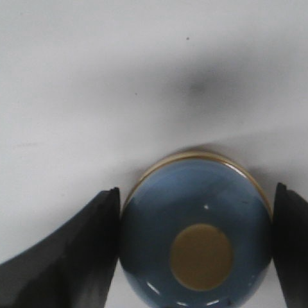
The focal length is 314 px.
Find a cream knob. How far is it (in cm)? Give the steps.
Position in the image: (201, 256)
Edges: (120, 229), (271, 229)
Size in the image = 271 - 120 = 151 px
Actual size ≈ 5.3 cm
Depth = focal length × actual size / size in the image = 314 × 5.3 / 151 = 11.0 cm
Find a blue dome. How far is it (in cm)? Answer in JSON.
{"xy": [197, 212], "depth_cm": 10.2}
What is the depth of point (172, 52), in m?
0.15
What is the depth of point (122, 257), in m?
0.11
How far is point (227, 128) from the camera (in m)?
0.15
